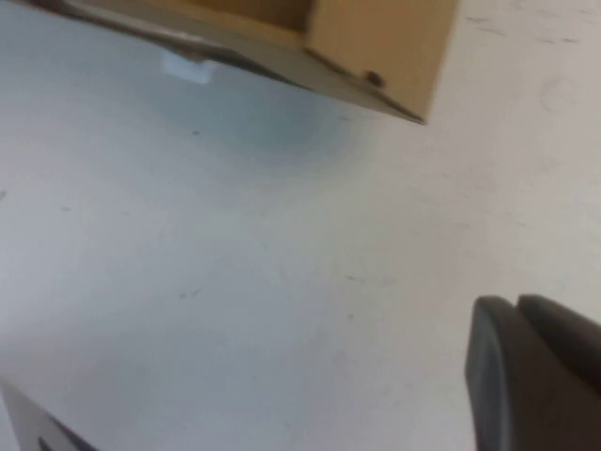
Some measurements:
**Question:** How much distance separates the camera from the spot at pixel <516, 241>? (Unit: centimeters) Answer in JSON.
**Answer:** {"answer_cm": 34}

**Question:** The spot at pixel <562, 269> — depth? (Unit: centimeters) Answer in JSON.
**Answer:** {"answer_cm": 32}

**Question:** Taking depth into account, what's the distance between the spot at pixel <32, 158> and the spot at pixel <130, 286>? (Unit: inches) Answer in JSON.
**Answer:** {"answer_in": 6}

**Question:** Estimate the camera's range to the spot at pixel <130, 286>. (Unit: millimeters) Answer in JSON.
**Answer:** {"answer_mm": 427}

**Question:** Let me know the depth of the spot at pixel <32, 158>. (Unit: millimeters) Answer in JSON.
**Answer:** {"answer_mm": 497}

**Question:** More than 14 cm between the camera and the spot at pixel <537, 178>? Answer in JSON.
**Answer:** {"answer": true}

